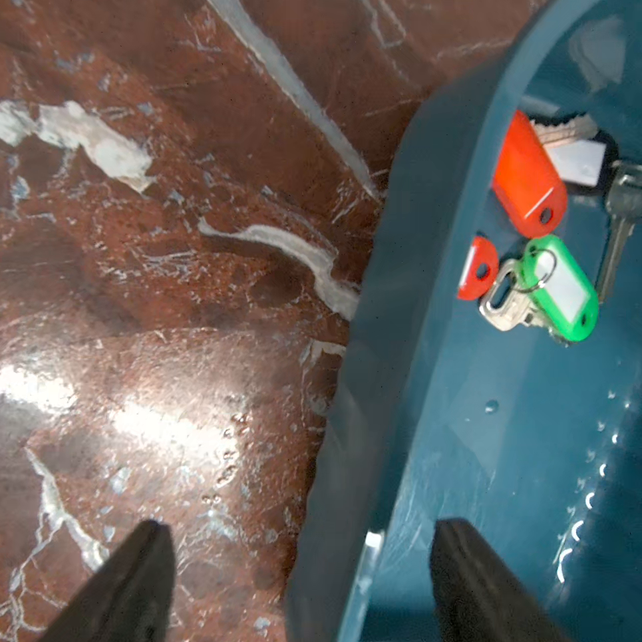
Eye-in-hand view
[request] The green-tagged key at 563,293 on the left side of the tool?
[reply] no
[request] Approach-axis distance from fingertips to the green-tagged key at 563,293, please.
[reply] Estimated 0.09 meters.
